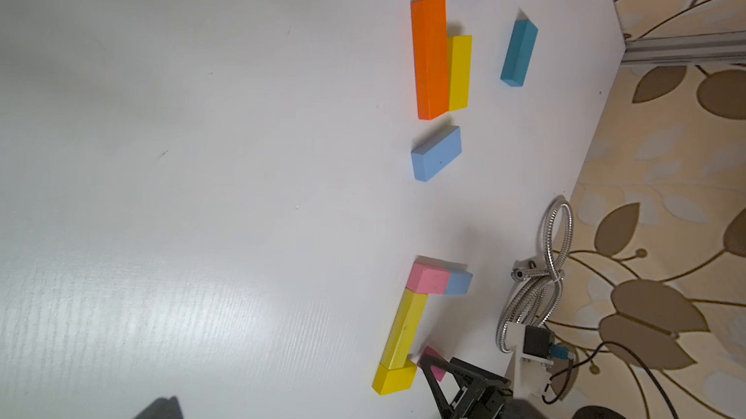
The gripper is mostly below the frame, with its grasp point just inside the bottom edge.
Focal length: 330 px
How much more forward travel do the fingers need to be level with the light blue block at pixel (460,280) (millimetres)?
about 285 millimetres

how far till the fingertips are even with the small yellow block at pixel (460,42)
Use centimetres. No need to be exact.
about 27 centimetres

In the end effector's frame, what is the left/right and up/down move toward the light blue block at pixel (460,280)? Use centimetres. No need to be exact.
15 centimetres to the right and 16 centimetres down

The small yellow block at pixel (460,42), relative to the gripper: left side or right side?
right

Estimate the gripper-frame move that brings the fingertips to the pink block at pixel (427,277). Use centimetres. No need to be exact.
10 centimetres to the right, 13 centimetres down and 25 centimetres forward

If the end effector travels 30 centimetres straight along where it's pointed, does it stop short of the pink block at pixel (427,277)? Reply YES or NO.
NO

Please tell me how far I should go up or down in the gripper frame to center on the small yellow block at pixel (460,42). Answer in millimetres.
93 millimetres up

